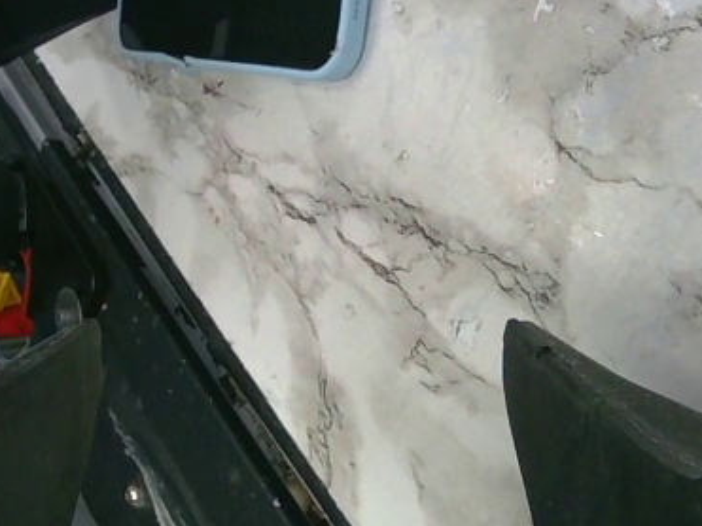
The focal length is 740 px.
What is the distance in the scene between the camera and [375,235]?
9.75 inches

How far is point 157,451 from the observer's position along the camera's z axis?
0.345 metres

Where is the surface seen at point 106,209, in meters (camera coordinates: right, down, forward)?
(-0.126, -0.028, 0.376)

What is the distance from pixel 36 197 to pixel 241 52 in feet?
0.624

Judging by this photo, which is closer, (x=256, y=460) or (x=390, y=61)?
(x=390, y=61)

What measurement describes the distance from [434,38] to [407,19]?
0.013 metres

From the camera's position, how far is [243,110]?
0.964ft

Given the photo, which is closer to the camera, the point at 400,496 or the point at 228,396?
the point at 400,496

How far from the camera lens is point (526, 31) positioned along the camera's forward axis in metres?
0.206

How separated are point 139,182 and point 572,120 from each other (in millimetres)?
222

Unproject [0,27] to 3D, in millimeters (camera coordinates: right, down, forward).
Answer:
(-147, -99, 302)

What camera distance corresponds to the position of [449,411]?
9.03 inches

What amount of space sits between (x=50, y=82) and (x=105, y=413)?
19.0 cm

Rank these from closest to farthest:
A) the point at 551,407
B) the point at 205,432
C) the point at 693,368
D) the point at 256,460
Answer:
the point at 551,407, the point at 693,368, the point at 256,460, the point at 205,432

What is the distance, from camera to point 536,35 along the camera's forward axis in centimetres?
20.4

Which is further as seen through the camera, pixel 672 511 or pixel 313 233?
pixel 313 233

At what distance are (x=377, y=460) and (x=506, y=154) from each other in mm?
111

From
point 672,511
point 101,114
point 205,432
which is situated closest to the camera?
point 672,511

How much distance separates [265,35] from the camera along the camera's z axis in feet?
0.875

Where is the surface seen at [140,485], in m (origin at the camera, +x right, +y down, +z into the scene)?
(-0.100, 0.106, 0.351)

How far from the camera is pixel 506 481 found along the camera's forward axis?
0.217m

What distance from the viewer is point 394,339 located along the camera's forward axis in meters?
0.244

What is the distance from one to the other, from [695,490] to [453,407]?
15.8 centimetres
